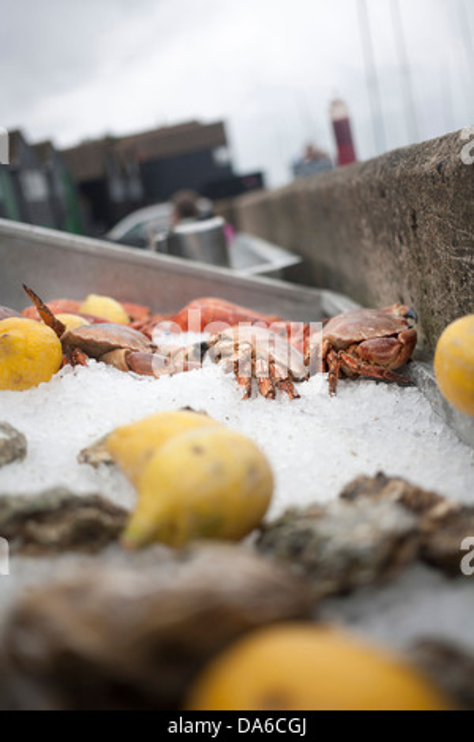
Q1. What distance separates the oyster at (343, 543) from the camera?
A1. I'd say 50.5 cm.

